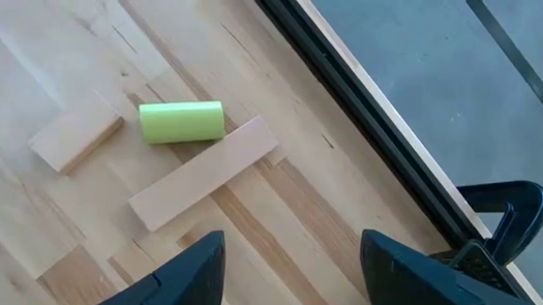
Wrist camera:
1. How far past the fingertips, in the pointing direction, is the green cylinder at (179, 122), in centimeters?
15.1 centimeters or so.
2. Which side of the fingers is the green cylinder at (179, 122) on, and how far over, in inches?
Just about 2.9 inches left.
